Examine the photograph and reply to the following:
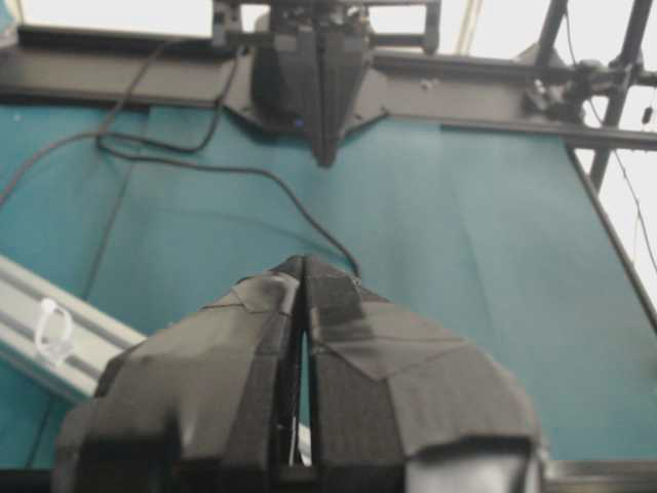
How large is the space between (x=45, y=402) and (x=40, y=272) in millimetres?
133

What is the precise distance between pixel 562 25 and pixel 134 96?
1.801ft

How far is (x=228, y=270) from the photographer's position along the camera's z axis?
22.13 inches

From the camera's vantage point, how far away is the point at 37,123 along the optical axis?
27.99 inches

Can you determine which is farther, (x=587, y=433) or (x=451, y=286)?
(x=451, y=286)

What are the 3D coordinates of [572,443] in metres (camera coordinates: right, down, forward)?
(0.181, 0.142, 0.460)

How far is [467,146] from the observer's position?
2.425 feet

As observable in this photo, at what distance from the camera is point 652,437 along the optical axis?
0.467 metres

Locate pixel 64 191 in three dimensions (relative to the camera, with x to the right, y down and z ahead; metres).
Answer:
(-0.241, -0.049, 0.626)

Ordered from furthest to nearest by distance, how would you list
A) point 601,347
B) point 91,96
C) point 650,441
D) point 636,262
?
point 91,96, point 636,262, point 601,347, point 650,441

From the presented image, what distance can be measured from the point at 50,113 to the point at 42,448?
42.9 cm

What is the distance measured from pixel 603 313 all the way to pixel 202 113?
469mm

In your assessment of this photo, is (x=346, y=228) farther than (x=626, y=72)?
No

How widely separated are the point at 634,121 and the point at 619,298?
34.6 cm

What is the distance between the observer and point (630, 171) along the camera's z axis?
0.733m

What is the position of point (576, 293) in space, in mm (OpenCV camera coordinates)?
(230, 45, 575)

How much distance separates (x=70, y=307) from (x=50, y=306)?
0.065 m

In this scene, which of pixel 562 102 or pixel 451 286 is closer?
pixel 451 286

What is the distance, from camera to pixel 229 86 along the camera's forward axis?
0.769 m

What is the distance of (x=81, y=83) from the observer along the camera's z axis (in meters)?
0.776

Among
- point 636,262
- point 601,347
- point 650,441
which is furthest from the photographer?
point 636,262

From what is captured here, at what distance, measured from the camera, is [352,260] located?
1.908ft

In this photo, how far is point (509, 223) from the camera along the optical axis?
64.1cm
